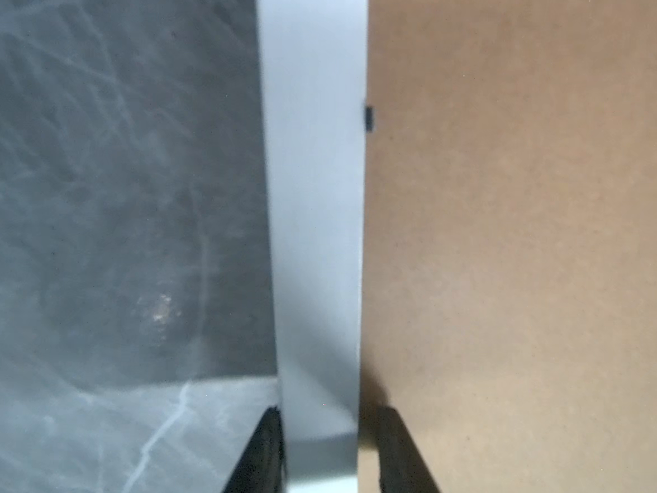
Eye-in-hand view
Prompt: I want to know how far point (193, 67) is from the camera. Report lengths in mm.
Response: 79 mm

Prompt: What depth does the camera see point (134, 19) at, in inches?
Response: 2.9 in

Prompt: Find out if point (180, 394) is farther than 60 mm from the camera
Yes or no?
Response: Yes

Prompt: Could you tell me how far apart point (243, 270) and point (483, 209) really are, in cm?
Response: 6.1 cm

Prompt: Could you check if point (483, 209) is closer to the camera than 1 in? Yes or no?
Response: No

